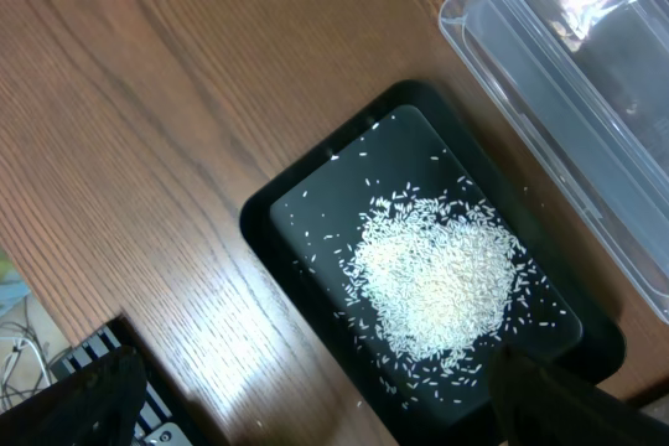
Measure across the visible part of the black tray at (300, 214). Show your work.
Physical size ≈ 20.3 cm
Edge pixels: (335, 356), (526, 211)
Size in the image = √((526 − 335)² + (356 − 211)²) = 240 px
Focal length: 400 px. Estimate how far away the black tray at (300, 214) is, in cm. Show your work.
Depth = focal length × physical size / size in the image = 400 × 20.3 / 240 = 33.8 cm
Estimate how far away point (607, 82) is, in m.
0.316
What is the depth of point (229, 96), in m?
0.360
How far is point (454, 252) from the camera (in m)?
0.342
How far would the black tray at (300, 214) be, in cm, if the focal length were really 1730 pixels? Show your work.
Depth = focal length × physical size / size in the image = 1730 × 20.3 / 240 = 146.3 cm
